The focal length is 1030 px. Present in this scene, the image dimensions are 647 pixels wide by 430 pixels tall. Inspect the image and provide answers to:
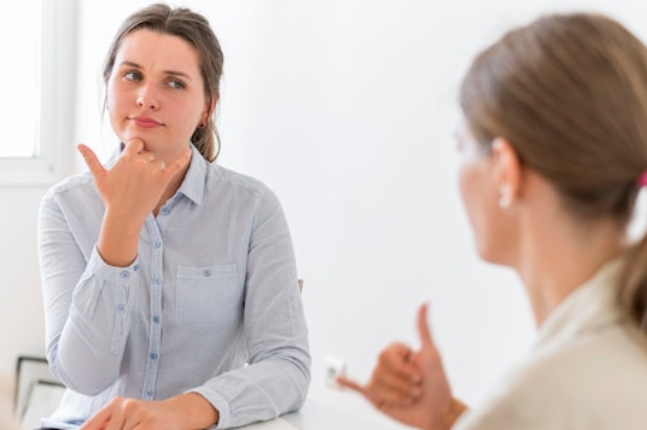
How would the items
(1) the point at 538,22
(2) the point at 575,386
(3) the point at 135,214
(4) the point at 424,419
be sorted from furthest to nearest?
(3) the point at 135,214 > (4) the point at 424,419 > (1) the point at 538,22 > (2) the point at 575,386

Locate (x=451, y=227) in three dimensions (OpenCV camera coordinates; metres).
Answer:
(0.32, 0.03, 2.62)

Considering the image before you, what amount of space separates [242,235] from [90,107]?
6.69 ft

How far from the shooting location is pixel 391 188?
2.78 metres

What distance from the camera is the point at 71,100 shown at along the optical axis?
12.9ft

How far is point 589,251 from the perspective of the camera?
40.2 inches

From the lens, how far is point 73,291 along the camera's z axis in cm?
179

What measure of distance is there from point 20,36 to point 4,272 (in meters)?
0.87

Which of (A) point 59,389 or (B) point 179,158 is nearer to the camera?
(B) point 179,158

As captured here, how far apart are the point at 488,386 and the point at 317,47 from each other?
110cm

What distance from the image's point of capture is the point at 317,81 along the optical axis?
3.00m

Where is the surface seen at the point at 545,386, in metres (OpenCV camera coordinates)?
(0.19, 0.15, 0.88)

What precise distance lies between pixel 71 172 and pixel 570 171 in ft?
10.4

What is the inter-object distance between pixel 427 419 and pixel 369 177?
156 cm

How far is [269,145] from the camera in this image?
3.15m

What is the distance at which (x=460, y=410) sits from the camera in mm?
1366

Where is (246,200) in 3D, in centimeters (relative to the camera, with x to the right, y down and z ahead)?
(-15, -3, 196)

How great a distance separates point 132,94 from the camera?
1929mm

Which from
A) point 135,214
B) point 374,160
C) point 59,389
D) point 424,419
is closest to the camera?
point 424,419

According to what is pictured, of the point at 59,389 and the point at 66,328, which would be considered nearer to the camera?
the point at 66,328

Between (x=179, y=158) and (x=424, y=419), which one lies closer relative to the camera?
(x=424, y=419)

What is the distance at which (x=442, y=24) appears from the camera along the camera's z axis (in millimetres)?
2631

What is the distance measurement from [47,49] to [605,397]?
331 centimetres
